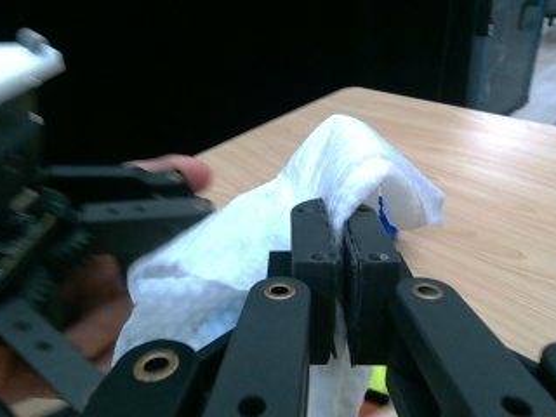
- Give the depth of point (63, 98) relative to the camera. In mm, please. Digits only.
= 941
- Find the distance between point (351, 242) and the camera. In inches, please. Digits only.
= 3
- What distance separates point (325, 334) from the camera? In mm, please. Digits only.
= 77
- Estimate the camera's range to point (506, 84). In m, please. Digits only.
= 1.67
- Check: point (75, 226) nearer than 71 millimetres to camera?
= no
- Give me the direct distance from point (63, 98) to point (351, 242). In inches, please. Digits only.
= 41
